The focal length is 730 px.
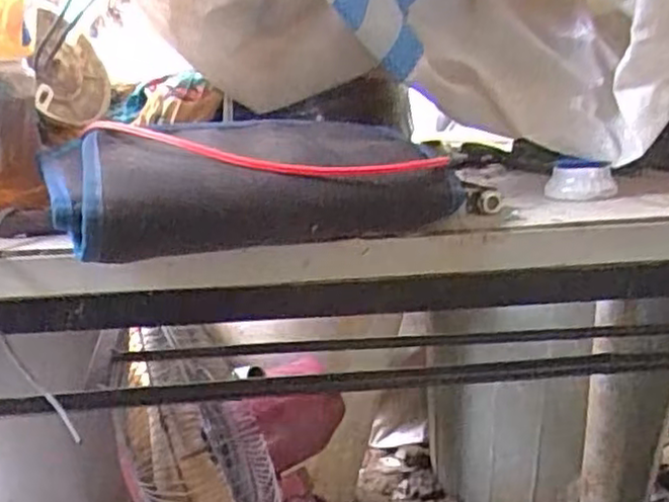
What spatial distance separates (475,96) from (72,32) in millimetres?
333

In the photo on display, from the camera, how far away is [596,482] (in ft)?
3.356

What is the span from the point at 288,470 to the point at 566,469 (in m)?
0.511

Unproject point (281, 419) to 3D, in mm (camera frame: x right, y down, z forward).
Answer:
(-69, 220, 942)

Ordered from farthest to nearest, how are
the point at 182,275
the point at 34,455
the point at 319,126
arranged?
the point at 34,455
the point at 319,126
the point at 182,275

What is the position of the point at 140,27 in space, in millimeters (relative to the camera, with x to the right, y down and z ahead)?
(-145, -166, 540)

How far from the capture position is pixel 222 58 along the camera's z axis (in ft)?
1.825

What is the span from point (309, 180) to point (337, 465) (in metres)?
0.875

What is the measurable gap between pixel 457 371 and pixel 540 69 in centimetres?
23.7

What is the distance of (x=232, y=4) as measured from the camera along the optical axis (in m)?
0.501

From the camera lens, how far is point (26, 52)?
19.48 inches

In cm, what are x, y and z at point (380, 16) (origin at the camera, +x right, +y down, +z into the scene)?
(2.8, -15.0, 47.9)

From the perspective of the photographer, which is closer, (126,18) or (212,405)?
(126,18)

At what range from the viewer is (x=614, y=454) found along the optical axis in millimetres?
1027

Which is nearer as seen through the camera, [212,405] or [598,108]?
[598,108]

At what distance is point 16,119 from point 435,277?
11.76 inches

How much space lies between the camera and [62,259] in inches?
16.00

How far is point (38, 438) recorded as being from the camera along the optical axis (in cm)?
90.7

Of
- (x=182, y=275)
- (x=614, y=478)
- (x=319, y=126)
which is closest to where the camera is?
(x=182, y=275)

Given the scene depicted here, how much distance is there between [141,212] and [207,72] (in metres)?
0.235

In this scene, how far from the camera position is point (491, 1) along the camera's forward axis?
0.571 meters

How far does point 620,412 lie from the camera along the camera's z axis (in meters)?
1.010

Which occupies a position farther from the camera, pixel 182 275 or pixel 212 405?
pixel 212 405
